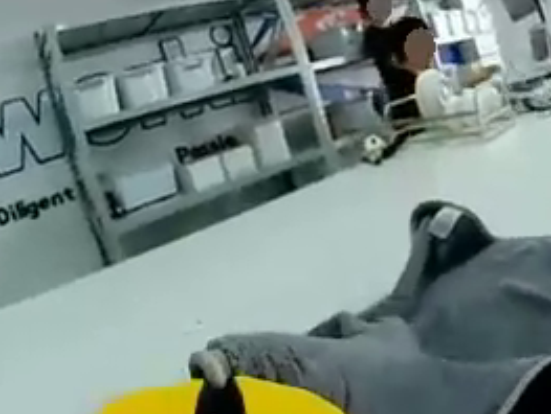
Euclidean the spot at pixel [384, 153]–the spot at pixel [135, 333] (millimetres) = 1163
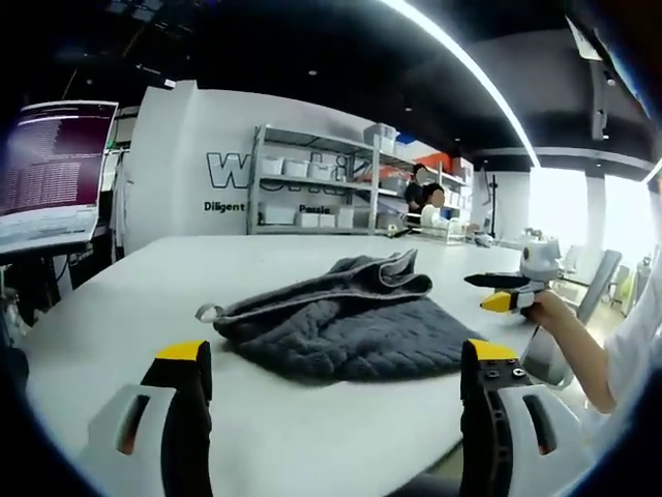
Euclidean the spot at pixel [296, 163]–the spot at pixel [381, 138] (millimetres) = 1297
